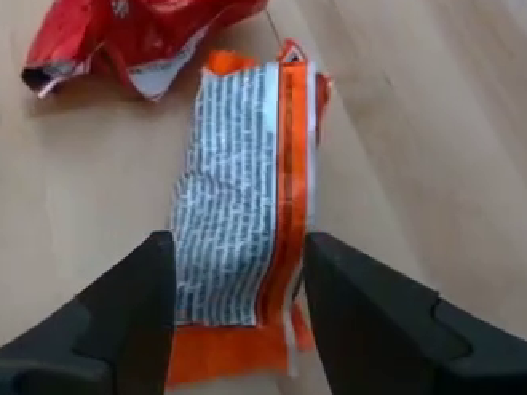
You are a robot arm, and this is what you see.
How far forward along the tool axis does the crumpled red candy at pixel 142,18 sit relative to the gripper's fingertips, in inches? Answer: Around 1.6 inches
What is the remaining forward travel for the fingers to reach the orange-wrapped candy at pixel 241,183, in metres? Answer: Around 0.007 metres
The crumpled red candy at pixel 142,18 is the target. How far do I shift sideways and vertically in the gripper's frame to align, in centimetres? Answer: 2.3 centimetres left; 4.5 centimetres up
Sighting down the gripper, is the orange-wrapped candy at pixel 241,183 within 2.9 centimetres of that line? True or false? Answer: True
